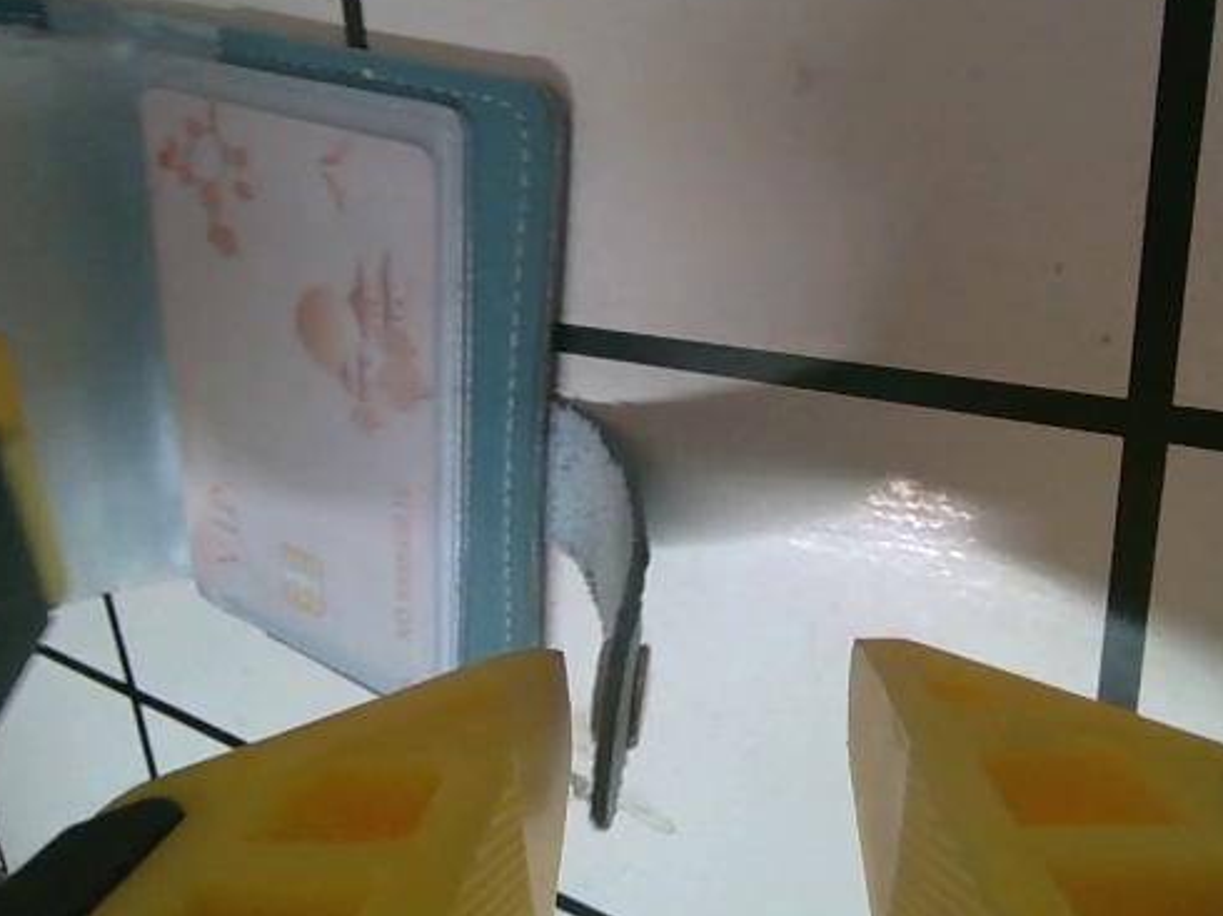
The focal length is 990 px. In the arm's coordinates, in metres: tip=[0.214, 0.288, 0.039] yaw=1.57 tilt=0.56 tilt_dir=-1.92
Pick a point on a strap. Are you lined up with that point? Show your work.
Strap: at (612, 600)
Spot straight below the gripper: (830, 561)
Gap right in the image: about -0.029 m
Gap up in the image: about -0.011 m
Image right, in the arm's axes = (cos(yaw), sin(yaw)) = (cos(1.57), sin(1.57)) = (0.001, 1.000)
Image up, in the arm's axes = (-sin(yaw), cos(yaw)) = (-1.000, 0.001)
Move = gap right * image right + gap up * image up = -0.029 * (0.001, 1.000) + (-0.011) * (-1.000, 0.001) = (0.011, -0.029) m
Target = tip + move = (0.214, 0.288) + (0.011, -0.029) = (0.225, 0.259) m
Length of the move = sqrt(0.011^2 + (-0.029)^2) = 0.031 m
Lined up (within 0.02 m)? 0.031 >= 0.02, so no
